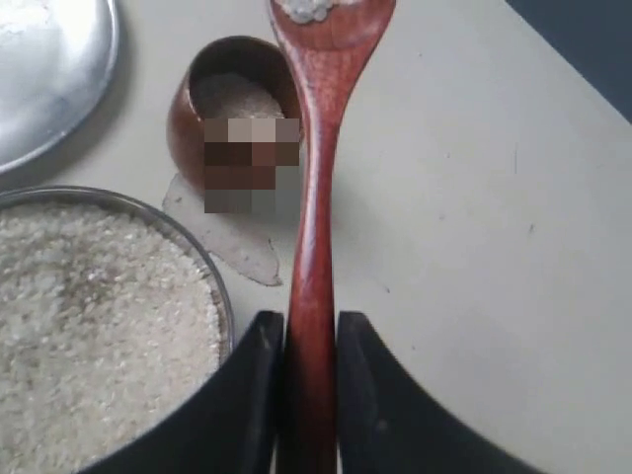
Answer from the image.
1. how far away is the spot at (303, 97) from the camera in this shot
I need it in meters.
0.126 m
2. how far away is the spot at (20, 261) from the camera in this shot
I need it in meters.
0.211 m
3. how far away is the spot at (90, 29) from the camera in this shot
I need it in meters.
0.297 m
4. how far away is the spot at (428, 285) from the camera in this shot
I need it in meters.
0.345 m
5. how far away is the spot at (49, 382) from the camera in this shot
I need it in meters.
0.204 m
